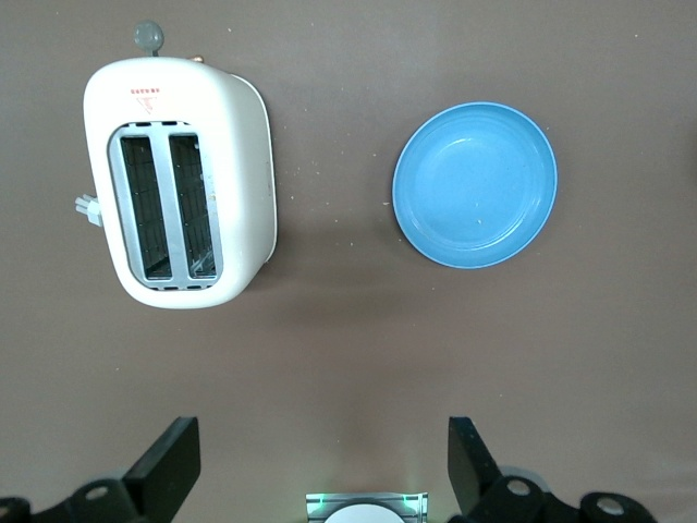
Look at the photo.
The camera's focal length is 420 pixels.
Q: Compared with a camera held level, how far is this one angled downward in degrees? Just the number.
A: 73
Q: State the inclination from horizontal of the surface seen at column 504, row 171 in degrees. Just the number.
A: 2
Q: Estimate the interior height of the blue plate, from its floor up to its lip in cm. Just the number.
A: 1.8
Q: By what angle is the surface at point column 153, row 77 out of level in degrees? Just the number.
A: 14
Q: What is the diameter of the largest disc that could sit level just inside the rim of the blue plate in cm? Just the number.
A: 18.9
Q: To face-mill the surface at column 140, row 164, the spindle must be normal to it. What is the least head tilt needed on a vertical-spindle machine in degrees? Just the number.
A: 75
